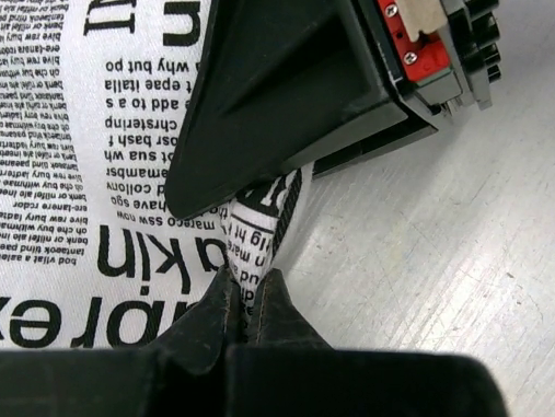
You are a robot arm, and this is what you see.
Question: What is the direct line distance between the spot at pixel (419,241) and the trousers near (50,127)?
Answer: Around 148 mm

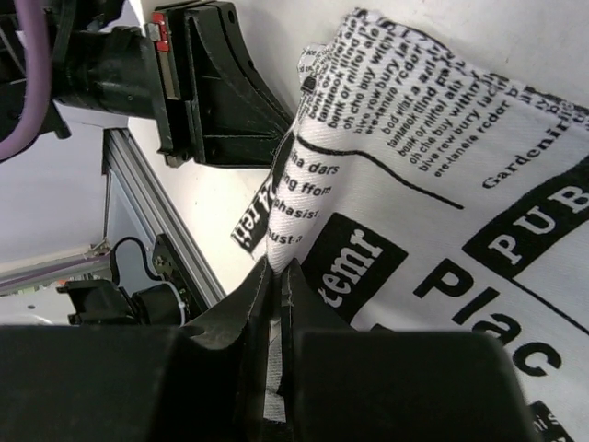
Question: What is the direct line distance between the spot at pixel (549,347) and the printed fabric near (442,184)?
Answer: Around 87 mm

